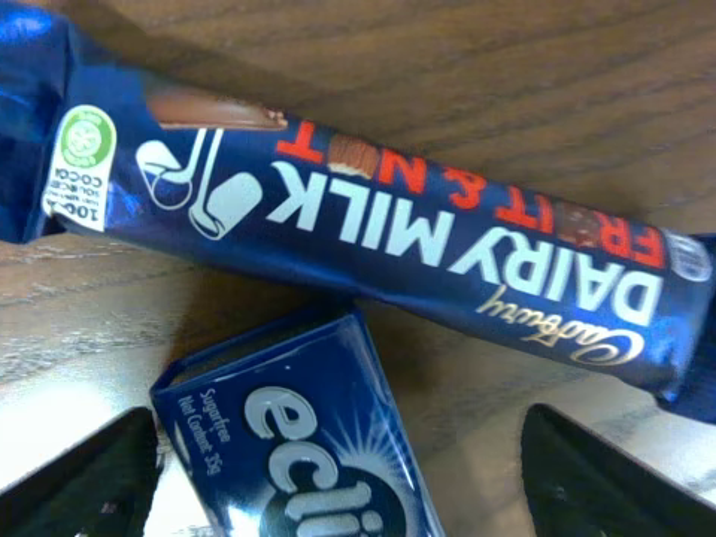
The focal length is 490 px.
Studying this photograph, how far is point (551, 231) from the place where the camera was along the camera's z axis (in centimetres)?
8.7

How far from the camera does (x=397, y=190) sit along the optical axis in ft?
0.268

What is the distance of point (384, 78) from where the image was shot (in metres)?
0.098

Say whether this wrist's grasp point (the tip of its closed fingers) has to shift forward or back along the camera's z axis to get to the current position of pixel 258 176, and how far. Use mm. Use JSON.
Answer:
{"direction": "back", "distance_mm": 18}

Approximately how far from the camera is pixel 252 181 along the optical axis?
3.04 inches

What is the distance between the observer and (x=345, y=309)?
0.087m

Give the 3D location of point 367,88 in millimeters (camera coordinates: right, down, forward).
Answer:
(2, -36, 97)

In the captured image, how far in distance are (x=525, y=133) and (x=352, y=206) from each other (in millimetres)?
47

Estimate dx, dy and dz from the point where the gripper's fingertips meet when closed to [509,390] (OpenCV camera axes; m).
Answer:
(0.040, -0.007, 0.018)

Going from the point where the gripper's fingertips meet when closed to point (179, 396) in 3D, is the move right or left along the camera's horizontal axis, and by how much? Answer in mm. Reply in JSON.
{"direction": "left", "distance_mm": 25}

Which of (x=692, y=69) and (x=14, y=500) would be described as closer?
(x=14, y=500)

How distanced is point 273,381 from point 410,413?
0.134 feet

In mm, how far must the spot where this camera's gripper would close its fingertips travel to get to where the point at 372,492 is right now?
13

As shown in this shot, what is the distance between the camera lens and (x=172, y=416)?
0.080 meters

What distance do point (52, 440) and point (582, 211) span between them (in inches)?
4.56

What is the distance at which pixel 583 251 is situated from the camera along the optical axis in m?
0.088

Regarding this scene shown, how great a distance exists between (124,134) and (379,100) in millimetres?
49

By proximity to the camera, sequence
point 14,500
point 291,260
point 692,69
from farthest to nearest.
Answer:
point 692,69
point 291,260
point 14,500

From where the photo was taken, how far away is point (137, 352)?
0.321ft

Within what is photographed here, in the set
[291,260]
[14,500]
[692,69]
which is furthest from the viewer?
[692,69]

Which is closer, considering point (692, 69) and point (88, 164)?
point (88, 164)

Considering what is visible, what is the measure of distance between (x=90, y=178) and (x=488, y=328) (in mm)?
73

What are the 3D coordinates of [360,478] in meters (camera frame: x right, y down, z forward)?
(0.000, 0.036, 0.084)

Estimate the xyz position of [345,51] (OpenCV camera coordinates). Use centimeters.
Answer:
(-0.3, -4.3, 9.6)

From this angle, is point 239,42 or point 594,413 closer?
point 239,42

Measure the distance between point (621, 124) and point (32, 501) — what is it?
0.126 metres

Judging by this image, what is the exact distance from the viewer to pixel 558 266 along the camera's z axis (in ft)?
0.285
